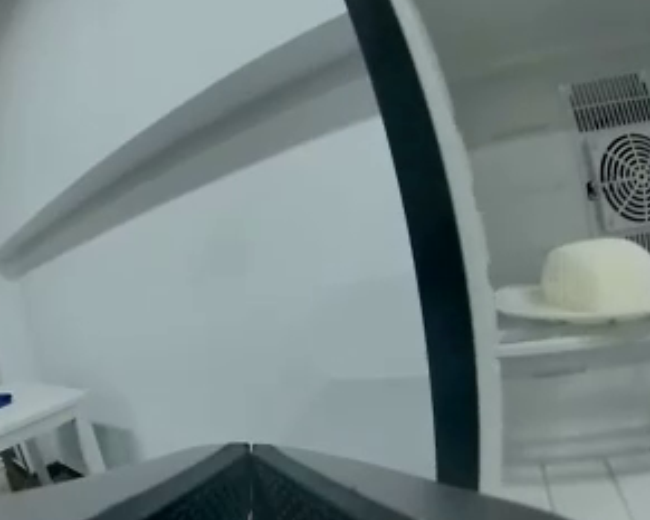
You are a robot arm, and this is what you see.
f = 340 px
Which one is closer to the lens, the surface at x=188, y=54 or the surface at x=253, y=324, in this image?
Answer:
surface at x=188, y=54
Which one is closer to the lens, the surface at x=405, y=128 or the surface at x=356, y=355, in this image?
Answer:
surface at x=405, y=128
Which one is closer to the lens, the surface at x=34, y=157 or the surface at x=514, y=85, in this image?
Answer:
surface at x=514, y=85
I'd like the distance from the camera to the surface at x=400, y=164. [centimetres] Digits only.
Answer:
15.1
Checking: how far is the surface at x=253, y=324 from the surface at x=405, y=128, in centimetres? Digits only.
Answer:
77.7
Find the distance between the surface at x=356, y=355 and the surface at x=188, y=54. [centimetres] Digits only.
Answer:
80.3
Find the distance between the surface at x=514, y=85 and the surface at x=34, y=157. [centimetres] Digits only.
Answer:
149.6
